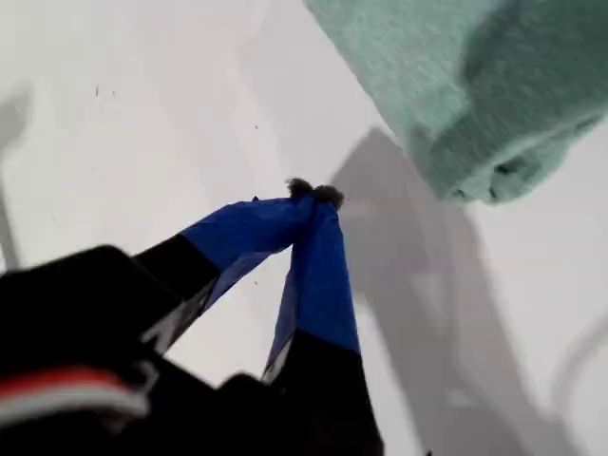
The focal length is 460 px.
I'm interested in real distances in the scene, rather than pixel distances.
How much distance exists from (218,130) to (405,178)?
117mm

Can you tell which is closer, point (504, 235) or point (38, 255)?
point (504, 235)

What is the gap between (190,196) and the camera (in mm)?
291

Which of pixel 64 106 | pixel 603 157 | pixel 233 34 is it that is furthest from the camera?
pixel 64 106

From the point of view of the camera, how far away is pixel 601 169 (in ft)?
0.553

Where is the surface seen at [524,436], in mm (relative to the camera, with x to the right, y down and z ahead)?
(93, 87, 195)

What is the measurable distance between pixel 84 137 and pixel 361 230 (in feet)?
0.771

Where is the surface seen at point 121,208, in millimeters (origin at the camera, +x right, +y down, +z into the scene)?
(-128, -14, 334)

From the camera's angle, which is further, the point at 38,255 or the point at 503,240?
the point at 38,255

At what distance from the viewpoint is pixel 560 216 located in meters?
0.178

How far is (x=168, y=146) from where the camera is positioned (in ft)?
0.972

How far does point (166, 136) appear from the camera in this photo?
296 millimetres

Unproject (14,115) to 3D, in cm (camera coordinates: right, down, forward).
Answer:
(-24.2, -9.5, 39.8)

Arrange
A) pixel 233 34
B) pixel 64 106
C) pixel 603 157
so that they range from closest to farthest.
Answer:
pixel 603 157
pixel 233 34
pixel 64 106

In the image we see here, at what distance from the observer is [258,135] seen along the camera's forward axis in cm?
25.3

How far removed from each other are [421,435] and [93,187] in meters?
0.278

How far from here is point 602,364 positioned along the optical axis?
174mm

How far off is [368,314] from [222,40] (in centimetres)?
16.8

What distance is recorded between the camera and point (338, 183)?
0.230 m

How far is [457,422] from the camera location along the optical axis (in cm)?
21.2

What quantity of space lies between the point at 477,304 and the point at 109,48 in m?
0.280

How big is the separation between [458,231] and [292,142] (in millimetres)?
95

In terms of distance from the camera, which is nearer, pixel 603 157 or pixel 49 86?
pixel 603 157
